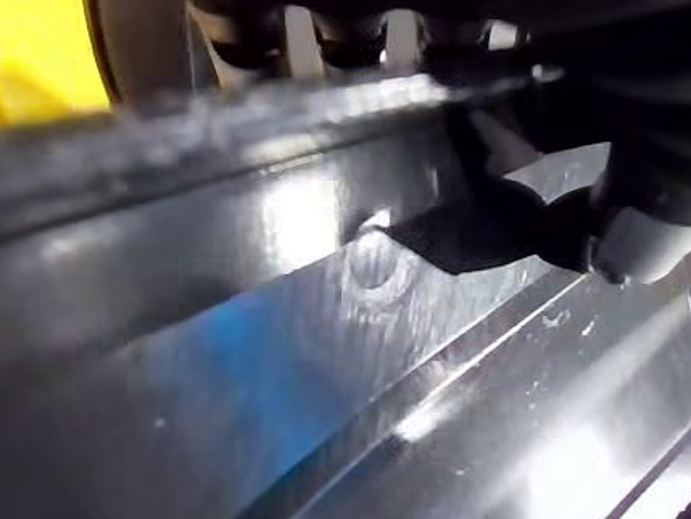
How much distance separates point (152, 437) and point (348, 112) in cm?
5.2

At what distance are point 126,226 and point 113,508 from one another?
1.46 inches

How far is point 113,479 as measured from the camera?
6.7cm

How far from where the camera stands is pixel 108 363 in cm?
6.5

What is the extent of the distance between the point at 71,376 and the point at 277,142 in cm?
3.9

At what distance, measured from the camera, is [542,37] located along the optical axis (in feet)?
0.165

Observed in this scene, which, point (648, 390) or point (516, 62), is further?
point (648, 390)

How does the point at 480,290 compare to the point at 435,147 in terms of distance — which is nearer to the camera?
the point at 435,147

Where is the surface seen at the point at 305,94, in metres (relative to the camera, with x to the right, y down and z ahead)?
(-0.005, -0.022, 0.071)

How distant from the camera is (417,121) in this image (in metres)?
0.081

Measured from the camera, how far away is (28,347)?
0.202 ft

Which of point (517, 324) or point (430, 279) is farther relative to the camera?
point (517, 324)

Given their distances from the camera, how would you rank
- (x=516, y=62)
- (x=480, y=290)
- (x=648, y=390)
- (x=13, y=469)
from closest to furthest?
(x=13, y=469) → (x=516, y=62) → (x=480, y=290) → (x=648, y=390)

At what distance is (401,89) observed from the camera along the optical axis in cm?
7.8

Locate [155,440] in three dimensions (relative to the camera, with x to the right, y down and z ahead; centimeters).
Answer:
(-2.5, 2.5, 6.9)

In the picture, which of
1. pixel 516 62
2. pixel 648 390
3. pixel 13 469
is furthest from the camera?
pixel 648 390

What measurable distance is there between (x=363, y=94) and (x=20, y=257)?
4.7cm

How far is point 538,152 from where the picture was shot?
0.092 m

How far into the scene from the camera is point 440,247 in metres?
0.092

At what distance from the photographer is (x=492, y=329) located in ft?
0.369

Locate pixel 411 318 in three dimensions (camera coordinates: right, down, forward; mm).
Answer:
(12, 11, 93)

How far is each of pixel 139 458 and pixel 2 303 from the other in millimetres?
25
